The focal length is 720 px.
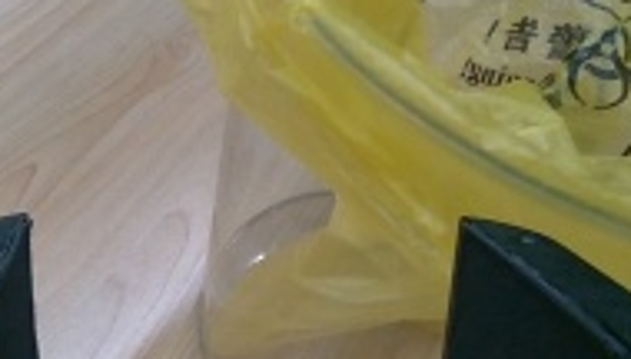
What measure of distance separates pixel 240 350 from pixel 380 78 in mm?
152

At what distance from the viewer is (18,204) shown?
0.273 meters

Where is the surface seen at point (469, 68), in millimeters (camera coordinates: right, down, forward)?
(43, -32, 222)

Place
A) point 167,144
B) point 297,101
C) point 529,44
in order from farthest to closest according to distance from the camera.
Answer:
point 167,144 → point 529,44 → point 297,101

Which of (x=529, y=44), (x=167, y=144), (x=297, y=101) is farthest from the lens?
(x=167, y=144)

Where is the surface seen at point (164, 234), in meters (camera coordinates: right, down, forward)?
(-0.060, 0.022, 0.282)

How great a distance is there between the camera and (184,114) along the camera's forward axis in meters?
0.331

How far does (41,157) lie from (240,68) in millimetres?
186

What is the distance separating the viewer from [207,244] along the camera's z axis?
0.934 feet

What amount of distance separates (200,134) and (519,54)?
0.503ft

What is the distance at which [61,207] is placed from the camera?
0.278 metres

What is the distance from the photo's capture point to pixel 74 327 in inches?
9.64

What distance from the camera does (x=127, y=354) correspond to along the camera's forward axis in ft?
0.799

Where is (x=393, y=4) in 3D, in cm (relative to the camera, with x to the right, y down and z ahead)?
(2.1, -4.9, 21.5)

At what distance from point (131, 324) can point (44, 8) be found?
191 mm

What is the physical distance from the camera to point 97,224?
0.907 ft

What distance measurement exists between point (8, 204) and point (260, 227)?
102 millimetres

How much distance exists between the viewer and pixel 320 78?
0.423 ft

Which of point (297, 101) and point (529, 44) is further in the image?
point (529, 44)

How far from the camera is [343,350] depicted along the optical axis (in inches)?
10.54

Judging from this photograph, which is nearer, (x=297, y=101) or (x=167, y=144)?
(x=297, y=101)

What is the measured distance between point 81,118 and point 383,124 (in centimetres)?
21.6
